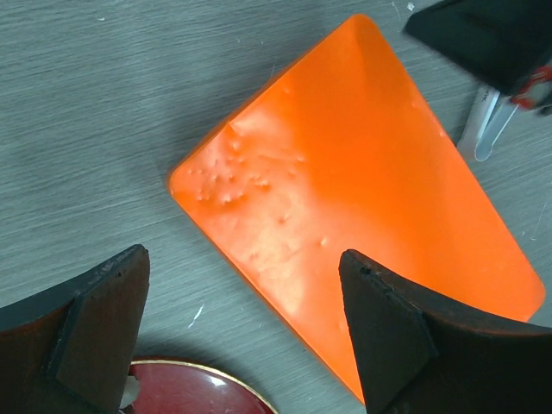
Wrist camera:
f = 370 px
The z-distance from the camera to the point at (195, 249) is 32 cm.
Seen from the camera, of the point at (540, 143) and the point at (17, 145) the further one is the point at (540, 143).
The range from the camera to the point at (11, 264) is 27 cm.
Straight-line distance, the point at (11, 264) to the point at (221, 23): 26 cm.
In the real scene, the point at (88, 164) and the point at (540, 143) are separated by 48 cm, point to point.
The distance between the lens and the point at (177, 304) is 32 cm.
